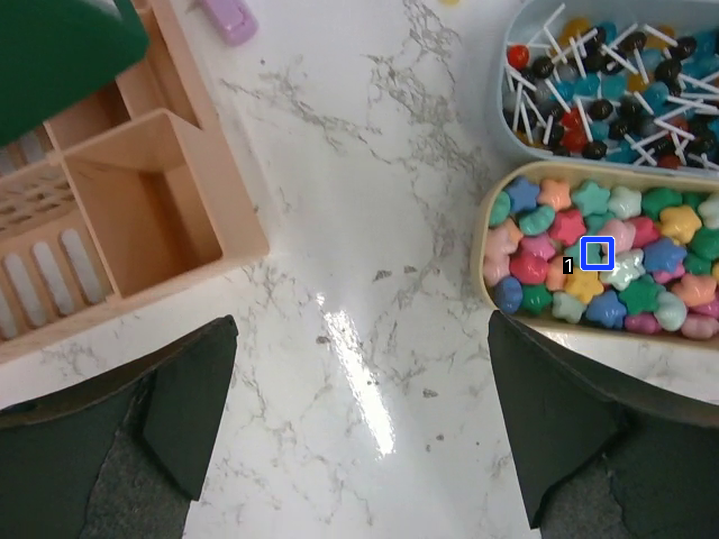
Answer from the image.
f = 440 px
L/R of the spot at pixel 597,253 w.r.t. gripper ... right
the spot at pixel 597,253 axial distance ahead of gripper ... 10.9 cm
